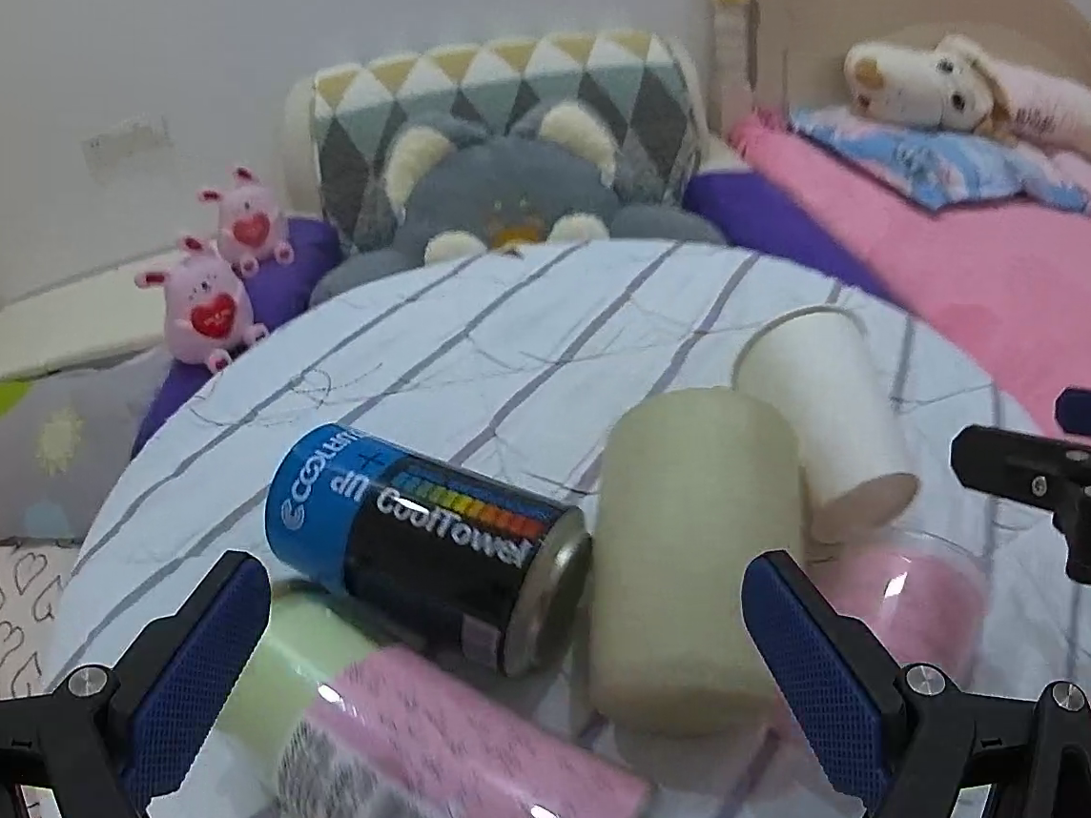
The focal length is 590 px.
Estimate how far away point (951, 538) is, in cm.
20.0
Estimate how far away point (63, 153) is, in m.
0.993
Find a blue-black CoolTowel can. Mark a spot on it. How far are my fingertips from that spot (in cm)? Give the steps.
Where the fingertips would meet: pixel (501, 540), depth ≈ 13.1 cm
Blue-black CoolTowel can: pixel (480, 563), depth ≈ 17.2 cm
Forward = object depth − fingertip depth = 17.2 − 13.1 = 4.1 cm
Right of the fingertips ≈ -0.6 cm
Down from the fingertips ≈ 1.8 cm
Total distance = √(forward² + right² + down²) = √(4.1² + (-0.6)² + 1.8²) = 4.5 cm
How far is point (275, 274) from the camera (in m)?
0.775
